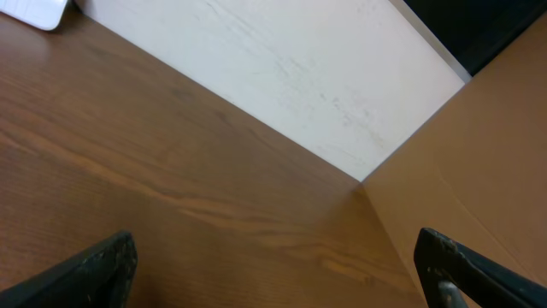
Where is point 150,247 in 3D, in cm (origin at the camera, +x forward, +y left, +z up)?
(25.3, 11.0, -8.7)

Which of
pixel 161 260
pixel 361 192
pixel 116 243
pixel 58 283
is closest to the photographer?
pixel 58 283

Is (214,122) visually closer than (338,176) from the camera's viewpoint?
Yes

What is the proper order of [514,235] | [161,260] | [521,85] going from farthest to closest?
1. [521,85]
2. [514,235]
3. [161,260]

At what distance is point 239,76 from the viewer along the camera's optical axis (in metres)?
0.58

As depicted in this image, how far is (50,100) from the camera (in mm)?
303

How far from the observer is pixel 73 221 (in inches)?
8.97

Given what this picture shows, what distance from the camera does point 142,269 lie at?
0.770 ft

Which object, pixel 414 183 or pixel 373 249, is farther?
pixel 414 183

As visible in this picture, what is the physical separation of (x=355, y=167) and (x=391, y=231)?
7.57 inches

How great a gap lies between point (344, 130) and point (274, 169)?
0.855 feet

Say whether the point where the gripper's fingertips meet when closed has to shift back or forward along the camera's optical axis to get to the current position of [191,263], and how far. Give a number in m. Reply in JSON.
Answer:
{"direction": "forward", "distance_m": 0.173}

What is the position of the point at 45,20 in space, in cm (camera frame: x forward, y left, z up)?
(37.3, 30.6, 17.9)

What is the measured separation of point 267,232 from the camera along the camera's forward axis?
37.1cm

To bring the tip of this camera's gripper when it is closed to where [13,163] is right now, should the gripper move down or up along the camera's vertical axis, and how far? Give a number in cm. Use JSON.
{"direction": "up", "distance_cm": 2.6}

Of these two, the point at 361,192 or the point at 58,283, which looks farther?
the point at 361,192

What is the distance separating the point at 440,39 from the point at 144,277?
69.3 centimetres

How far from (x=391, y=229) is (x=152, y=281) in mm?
547

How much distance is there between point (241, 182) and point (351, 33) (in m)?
0.38

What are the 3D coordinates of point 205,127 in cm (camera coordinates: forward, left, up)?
(46.7, 11.0, 4.2)

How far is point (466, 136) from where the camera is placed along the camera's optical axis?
0.59m

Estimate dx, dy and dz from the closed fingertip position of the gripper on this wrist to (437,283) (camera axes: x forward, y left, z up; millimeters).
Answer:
(-15, -49, -3)

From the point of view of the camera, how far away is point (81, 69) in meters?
0.37

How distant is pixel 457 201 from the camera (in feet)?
1.77

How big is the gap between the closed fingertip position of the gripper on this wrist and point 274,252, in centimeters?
27.2

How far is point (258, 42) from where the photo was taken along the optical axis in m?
0.55

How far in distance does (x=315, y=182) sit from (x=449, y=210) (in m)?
0.27
